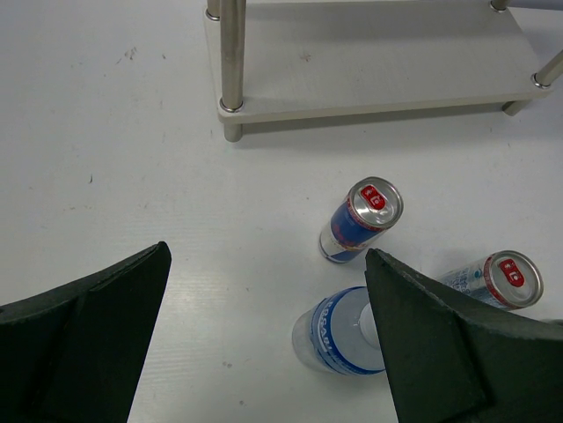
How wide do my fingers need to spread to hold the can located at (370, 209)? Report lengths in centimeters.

4.5 cm

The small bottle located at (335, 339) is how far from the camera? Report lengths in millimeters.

238 mm

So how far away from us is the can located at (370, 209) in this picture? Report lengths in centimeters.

31.6 cm

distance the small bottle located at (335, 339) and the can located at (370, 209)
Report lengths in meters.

0.128 m

